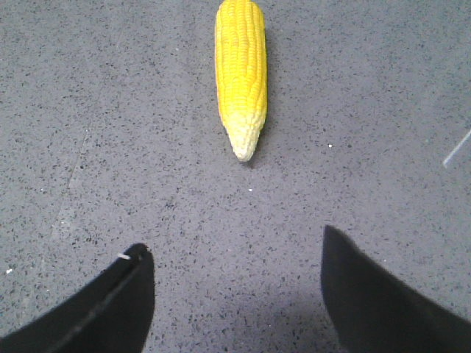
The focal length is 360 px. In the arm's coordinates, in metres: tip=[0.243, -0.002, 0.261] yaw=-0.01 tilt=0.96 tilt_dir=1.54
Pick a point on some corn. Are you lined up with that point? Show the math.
Corn: pixel (241, 51)
Spot straight below the gripper: (237, 344)
Error right in the image ≈ 0.007 m
Error up in the image ≈ 0.230 m
Image right, in the arm's axes = (cos(yaw), sin(yaw)) = (cos(-0.01), sin(-0.01)) = (1.000, -0.010)
Image up, in the arm's axes = (-sin(yaw), cos(yaw)) = (0.010, 1.000)
Move = error right * image right + error up * image up = 0.007 * (1.000, -0.010) + 0.230 * (0.010, 1.000) = (0.009, 0.230) m
Goal = tip + move = (0.243, -0.002) + (0.009, 0.230) = (0.252, 0.228) m
Distance to move = sqrt(0.009^2 + 0.230^2) = 0.230 m
Lined up (within 0.02 m)? 0.230 >= 0.02, so no
